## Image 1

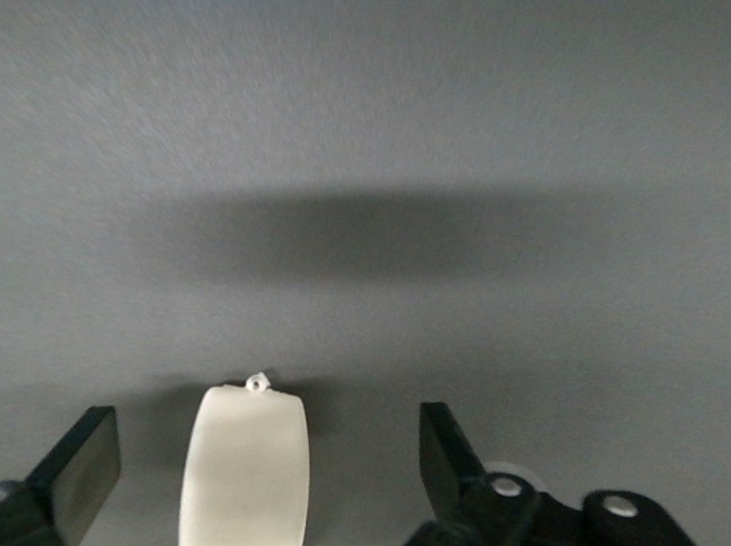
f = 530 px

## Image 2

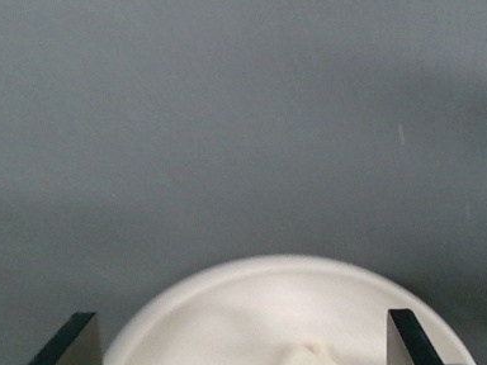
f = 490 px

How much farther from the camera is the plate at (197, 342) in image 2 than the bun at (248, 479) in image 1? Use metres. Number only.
0.106
